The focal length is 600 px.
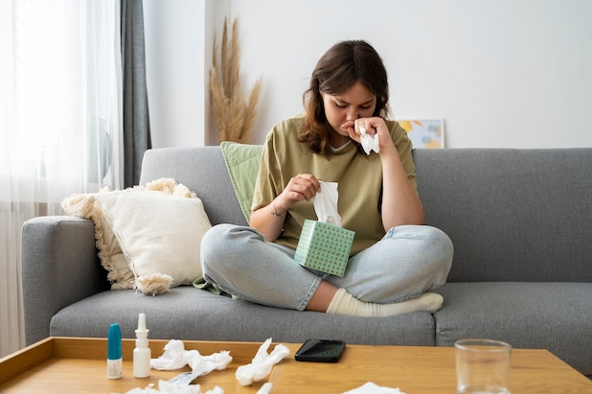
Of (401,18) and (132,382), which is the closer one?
(132,382)

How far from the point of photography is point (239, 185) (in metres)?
2.19

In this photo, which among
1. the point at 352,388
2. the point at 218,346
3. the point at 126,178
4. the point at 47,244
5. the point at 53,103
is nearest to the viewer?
the point at 352,388

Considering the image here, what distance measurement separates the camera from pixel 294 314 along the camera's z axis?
155cm

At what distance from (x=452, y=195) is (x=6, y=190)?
5.20 ft

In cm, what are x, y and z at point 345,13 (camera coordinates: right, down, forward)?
(30, -112, 369)

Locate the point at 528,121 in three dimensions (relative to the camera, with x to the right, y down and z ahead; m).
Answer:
(1.37, -0.45, 3.55)

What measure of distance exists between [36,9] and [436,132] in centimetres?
225

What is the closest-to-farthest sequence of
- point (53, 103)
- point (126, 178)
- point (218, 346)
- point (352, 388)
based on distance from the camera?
point (352, 388)
point (218, 346)
point (53, 103)
point (126, 178)

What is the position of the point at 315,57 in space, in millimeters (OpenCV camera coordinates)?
(121, -859, 3715)

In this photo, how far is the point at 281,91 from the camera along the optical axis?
374cm

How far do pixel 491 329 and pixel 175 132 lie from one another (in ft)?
8.16

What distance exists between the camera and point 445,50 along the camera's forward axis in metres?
3.60

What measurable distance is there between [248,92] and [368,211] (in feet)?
6.79

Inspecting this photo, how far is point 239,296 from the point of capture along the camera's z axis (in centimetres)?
162

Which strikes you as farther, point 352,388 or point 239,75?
point 239,75

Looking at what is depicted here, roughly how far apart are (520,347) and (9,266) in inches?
68.0

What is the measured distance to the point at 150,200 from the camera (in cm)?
203

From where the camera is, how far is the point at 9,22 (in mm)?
2104

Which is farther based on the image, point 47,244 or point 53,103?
point 53,103

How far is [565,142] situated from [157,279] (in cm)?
272

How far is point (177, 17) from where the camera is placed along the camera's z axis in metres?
3.56

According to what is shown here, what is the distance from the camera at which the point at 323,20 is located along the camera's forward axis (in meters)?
3.71
